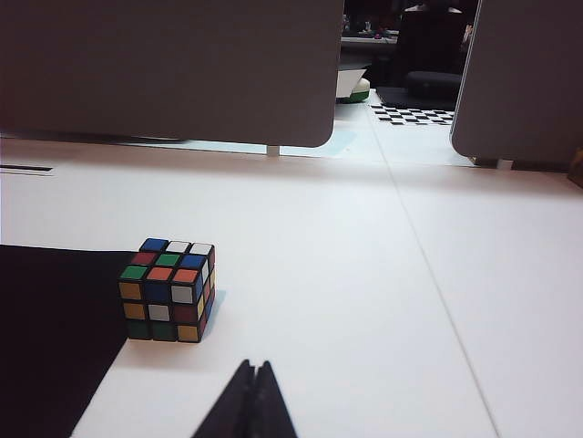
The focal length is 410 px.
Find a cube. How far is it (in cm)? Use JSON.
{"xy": [167, 282], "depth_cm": 29.8}
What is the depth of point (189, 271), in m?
0.310
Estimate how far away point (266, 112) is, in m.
0.684
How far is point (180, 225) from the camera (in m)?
0.492
